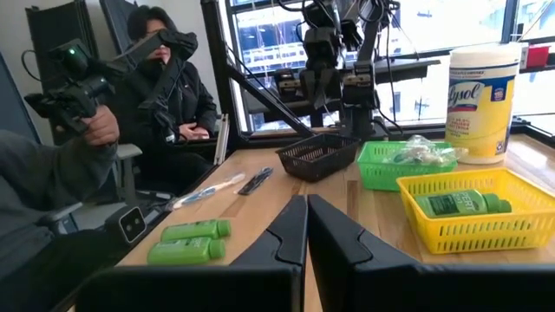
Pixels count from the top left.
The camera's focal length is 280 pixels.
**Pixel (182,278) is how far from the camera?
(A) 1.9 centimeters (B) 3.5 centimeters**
B

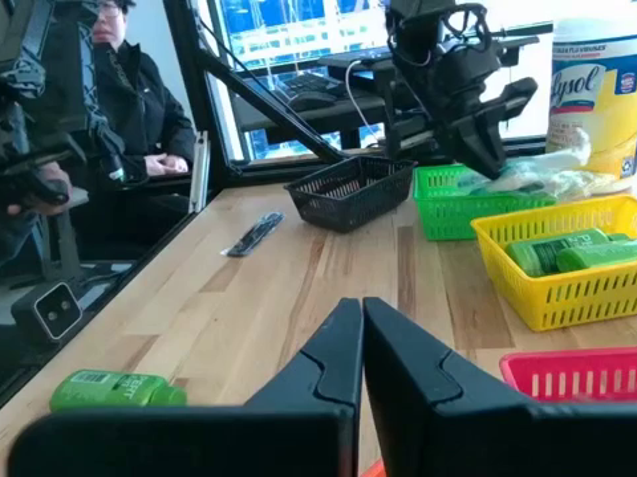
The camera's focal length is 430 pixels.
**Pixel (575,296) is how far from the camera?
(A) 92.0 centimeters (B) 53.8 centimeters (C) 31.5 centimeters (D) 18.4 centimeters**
C

